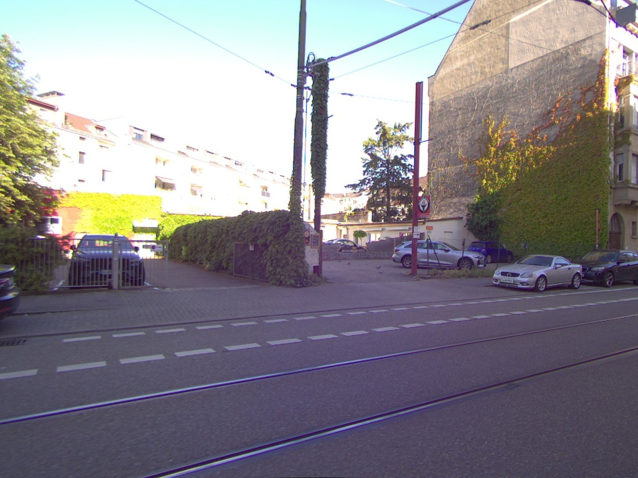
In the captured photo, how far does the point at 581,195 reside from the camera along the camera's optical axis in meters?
25.5

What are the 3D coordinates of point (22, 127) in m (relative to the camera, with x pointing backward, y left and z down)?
(-21.05, 15.92, -5.76)

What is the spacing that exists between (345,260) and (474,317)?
50.1 feet

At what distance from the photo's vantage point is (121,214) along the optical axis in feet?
108

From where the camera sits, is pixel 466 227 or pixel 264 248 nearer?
pixel 264 248

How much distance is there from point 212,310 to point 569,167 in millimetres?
26493

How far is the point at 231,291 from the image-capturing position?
1101 cm

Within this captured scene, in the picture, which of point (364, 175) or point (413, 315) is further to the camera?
point (364, 175)

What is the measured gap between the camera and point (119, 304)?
892cm

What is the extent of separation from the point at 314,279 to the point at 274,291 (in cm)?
264

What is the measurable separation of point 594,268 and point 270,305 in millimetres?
14858

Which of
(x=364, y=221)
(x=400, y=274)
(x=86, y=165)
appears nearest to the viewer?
(x=400, y=274)

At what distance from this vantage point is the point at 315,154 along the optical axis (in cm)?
1451

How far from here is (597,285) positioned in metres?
16.3

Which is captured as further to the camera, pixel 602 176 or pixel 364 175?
pixel 364 175

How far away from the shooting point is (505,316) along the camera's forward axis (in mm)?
8548

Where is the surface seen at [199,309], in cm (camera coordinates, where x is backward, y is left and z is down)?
(-873, 268, 152)

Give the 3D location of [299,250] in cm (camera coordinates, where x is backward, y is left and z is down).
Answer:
(-1284, 65, 37)

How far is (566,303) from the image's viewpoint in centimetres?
1054

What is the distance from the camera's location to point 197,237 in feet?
69.7

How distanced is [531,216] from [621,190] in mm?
5240

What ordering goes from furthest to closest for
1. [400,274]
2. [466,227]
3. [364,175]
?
[364,175] → [466,227] → [400,274]

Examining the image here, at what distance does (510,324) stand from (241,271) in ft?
35.6
